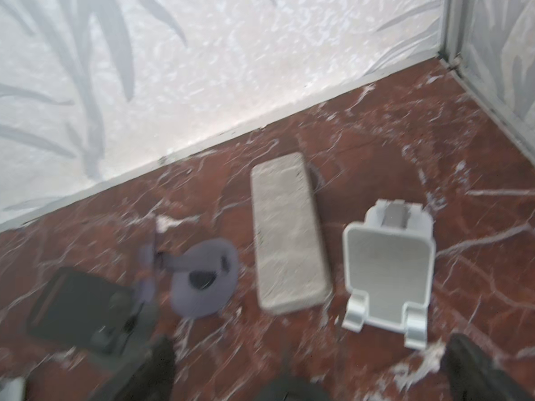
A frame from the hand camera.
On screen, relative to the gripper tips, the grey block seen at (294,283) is higher.
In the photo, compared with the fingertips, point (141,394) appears lower.
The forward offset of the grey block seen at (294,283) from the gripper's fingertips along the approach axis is 5.7 inches.
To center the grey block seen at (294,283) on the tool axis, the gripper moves 0.5 inches left and 4.7 inches down.
